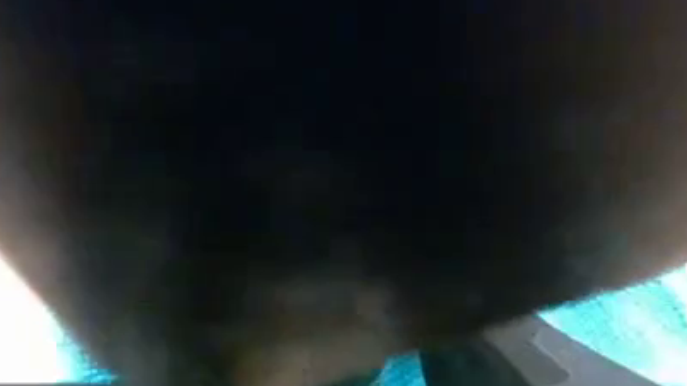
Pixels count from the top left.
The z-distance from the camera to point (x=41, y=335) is 14.0 centimetres.
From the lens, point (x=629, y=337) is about 14.8 centimetres away.
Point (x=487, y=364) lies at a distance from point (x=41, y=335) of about 11.7 centimetres.
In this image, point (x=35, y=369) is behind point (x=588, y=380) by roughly 7.4 centimetres.
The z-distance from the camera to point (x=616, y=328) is 14.8 centimetres.
